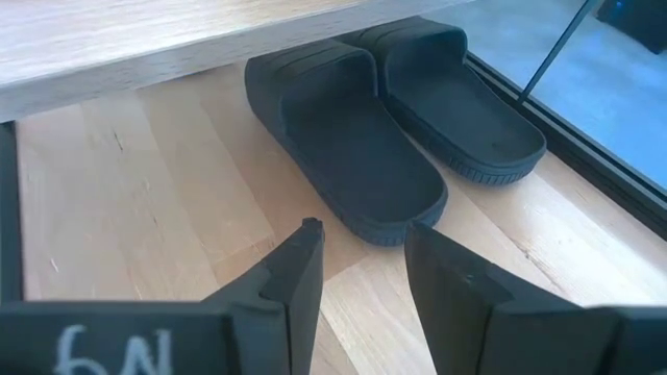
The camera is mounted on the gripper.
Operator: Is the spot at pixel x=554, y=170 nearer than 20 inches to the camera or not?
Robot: Yes
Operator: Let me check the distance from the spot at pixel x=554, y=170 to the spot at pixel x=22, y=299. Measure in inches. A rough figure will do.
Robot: They're about 15 inches apart.
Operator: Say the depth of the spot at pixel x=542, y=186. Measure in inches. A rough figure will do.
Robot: Its depth is about 11 inches.
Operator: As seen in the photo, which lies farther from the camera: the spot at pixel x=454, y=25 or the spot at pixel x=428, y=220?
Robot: the spot at pixel x=454, y=25
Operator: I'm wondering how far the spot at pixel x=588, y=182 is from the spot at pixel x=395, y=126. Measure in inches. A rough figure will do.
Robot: They're about 7 inches apart.
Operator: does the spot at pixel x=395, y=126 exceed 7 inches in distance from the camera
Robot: Yes
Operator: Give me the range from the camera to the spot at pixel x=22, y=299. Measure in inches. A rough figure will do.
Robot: Maybe 8 inches.
